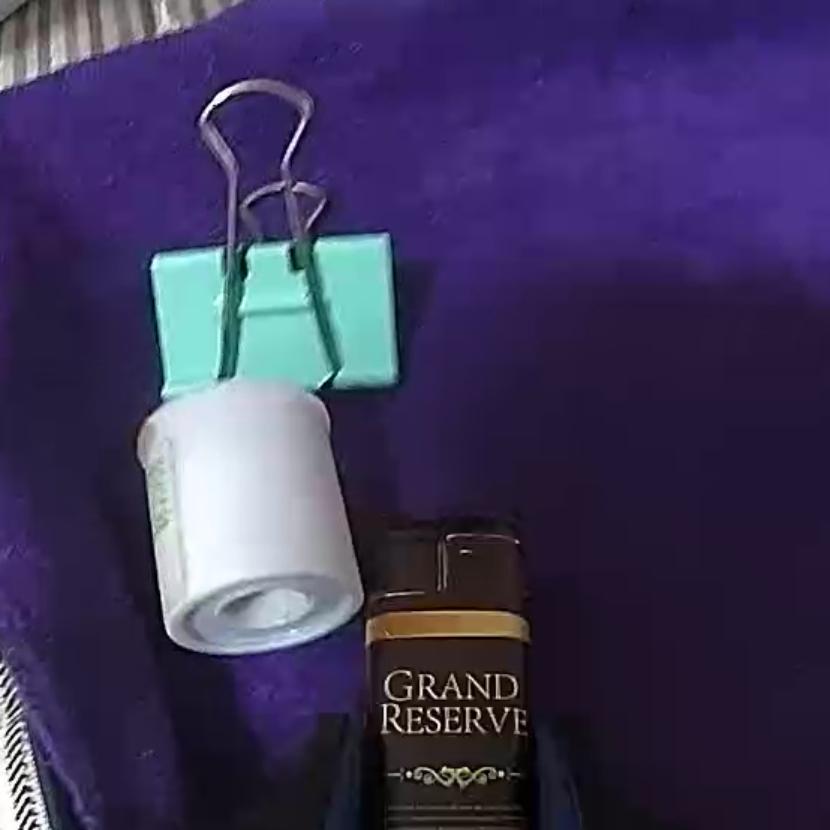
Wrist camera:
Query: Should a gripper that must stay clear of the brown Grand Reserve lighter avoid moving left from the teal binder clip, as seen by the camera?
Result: No
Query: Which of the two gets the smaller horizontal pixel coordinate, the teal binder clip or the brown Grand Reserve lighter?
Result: The teal binder clip
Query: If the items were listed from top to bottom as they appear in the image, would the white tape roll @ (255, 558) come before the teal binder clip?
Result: No
